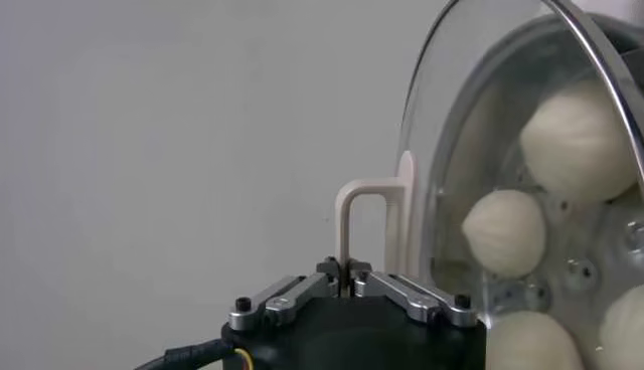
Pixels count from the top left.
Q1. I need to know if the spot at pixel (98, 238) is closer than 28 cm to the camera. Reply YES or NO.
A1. NO

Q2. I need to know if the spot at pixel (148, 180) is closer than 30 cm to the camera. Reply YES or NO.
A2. NO

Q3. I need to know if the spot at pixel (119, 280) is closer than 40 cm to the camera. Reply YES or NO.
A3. NO

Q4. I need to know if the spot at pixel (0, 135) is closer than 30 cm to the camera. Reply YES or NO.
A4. NO

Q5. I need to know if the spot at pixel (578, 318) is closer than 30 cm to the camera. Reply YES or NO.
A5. YES

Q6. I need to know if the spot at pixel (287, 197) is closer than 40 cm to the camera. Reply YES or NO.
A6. NO

